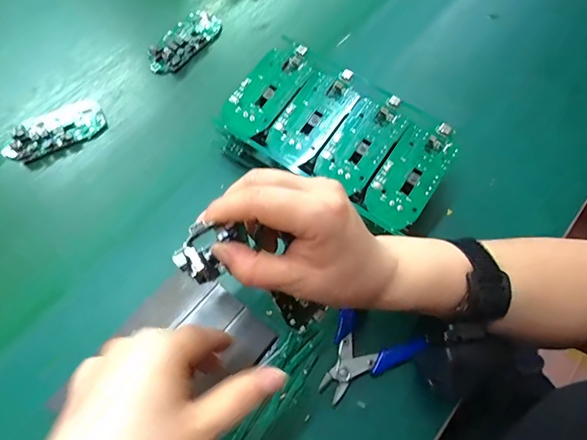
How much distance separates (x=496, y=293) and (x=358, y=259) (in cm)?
11.4

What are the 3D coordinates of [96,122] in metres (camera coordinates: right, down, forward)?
(-0.203, -0.100, 0.397)

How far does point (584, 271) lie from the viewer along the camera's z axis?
28.4 centimetres

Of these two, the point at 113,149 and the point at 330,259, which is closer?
the point at 330,259

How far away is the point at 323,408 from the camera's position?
30.3 cm

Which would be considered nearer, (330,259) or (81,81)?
(330,259)

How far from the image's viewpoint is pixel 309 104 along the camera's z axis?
0.336 metres

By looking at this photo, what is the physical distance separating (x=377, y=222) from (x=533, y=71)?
0.422 m

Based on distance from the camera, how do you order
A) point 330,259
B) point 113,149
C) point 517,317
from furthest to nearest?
point 113,149 → point 517,317 → point 330,259

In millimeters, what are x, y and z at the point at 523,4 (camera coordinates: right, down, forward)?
(239, -224, 406)

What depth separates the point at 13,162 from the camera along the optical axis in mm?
377

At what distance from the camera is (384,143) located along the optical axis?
1.072 ft

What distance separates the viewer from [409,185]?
1.055ft

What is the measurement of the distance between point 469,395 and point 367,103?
249 mm

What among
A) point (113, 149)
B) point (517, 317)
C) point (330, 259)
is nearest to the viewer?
point (330, 259)

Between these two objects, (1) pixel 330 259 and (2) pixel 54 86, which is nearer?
(1) pixel 330 259

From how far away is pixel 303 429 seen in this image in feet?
0.973

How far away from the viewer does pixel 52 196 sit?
0.381 m

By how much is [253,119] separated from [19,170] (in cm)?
24.0

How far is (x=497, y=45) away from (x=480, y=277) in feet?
1.350

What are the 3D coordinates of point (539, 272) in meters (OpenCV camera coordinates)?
(0.185, 0.040, 0.294)

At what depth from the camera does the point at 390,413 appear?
30.4cm

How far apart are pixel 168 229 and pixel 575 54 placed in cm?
54.0
